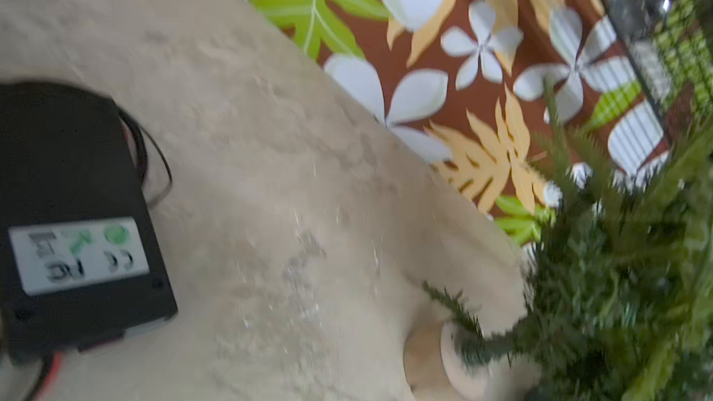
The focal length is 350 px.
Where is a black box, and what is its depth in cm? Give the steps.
Location: (56, 214)
Endpoints: (38, 81), (98, 346)
Apparent size = √((98 − 38)² + (346 − 81)²) = 272 px
True size ≈ 14.5 cm
Distance = focal length × true size / apparent size = 350 × 14.5 / 272 = 18.7 cm
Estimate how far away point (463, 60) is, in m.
0.456
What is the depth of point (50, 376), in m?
0.168
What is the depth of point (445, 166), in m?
0.584
